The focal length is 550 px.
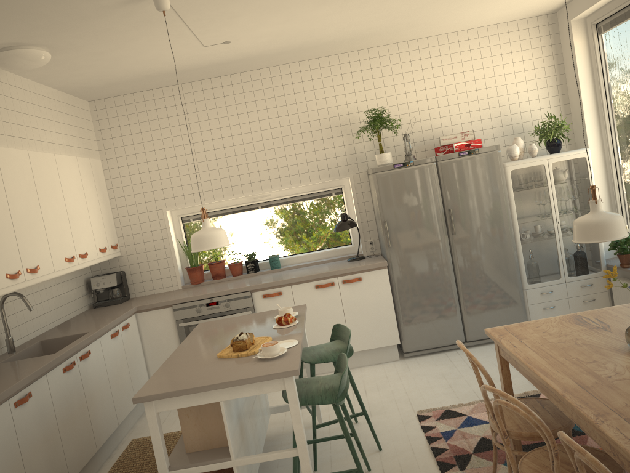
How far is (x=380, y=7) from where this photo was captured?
405 centimetres

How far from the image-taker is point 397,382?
445 centimetres

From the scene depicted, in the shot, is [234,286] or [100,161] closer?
[234,286]

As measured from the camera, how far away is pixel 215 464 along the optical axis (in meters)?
2.62

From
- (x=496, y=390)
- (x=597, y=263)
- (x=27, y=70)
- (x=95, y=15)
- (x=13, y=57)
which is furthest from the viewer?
(x=597, y=263)

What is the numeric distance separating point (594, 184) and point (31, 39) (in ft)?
15.0

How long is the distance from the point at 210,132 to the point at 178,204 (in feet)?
2.56

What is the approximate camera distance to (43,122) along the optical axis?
4338 mm

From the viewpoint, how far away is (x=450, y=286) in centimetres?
489

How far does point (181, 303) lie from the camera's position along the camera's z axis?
4859mm

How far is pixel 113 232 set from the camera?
17.4ft

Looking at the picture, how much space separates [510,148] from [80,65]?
362 centimetres

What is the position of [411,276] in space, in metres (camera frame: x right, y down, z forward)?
(0.87, 0.40, 4.88)

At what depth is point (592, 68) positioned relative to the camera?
4992mm

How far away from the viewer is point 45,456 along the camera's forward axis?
124 inches

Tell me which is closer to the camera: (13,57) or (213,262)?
(13,57)

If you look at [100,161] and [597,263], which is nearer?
[597,263]

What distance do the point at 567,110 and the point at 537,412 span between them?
360 cm

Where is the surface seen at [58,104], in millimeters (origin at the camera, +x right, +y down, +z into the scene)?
(-2187, -1092, 4655)

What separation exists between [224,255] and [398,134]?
2121mm

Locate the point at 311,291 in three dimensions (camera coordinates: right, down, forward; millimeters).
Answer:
(-36, 521, 4863)

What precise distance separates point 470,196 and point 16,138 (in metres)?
3.64

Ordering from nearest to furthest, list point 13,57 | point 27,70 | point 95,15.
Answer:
point 95,15 < point 13,57 < point 27,70
